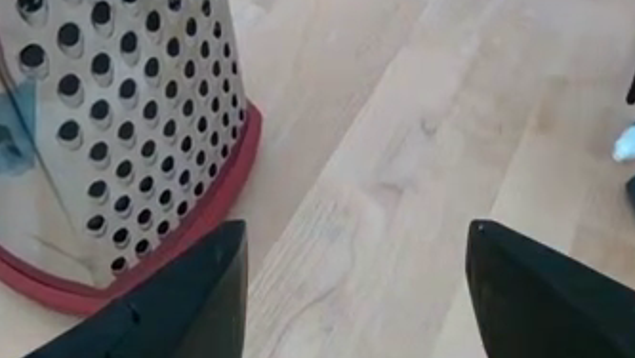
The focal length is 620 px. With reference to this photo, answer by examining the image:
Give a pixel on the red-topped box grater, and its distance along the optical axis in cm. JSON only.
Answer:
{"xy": [46, 12], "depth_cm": 16.9}

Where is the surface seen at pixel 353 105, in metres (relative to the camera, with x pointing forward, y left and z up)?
(0.385, -0.022, 0.046)

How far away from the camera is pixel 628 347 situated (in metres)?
0.065

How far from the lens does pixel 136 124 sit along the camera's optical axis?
22.8 centimetres

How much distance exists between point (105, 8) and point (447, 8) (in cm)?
30.8

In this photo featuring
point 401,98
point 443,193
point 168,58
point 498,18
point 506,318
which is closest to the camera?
point 506,318

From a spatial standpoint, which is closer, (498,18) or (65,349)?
(65,349)

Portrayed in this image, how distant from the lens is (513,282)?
8.9 cm

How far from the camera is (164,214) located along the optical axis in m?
0.279

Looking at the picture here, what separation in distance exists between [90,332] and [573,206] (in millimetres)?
335

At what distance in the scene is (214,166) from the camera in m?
0.306

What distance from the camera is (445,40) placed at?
423mm

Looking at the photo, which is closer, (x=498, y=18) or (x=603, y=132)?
(x=603, y=132)

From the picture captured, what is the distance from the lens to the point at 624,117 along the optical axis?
1.296 ft

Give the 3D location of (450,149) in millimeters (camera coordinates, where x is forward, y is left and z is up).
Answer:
(372, -80, 18)

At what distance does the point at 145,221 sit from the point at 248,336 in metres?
0.078

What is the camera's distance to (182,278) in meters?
0.081

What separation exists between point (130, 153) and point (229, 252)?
0.516ft
